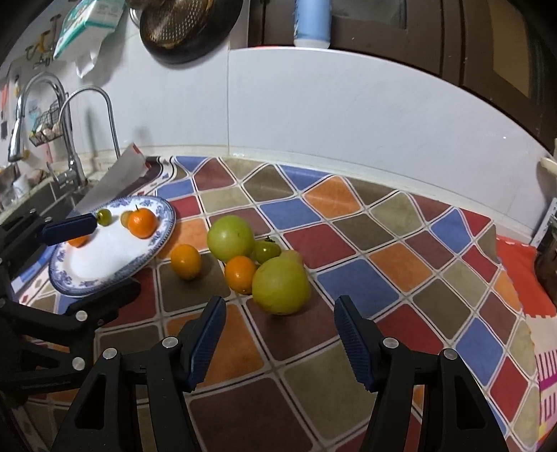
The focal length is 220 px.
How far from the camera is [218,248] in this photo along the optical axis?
211 mm

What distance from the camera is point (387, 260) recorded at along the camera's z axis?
244 millimetres

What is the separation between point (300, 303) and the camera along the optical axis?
0.166 m

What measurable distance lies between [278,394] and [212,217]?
0.238 m

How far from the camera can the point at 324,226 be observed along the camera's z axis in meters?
0.294

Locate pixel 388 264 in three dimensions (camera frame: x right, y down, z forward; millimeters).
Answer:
(132, 45, 238)

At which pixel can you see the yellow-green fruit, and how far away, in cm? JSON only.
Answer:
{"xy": [281, 286], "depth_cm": 16.2}

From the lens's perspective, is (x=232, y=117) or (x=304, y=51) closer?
(x=304, y=51)

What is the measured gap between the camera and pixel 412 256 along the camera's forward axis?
250mm

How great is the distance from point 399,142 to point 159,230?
0.376 meters

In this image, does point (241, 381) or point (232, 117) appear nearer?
point (241, 381)

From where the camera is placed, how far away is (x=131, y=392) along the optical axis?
51 mm

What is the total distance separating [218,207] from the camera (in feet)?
1.054

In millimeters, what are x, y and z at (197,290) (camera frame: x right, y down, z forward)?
(-80, 62, 198)

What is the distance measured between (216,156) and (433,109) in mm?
383

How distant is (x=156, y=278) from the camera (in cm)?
20.5

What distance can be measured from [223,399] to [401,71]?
0.436 meters

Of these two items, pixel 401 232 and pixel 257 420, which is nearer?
pixel 257 420
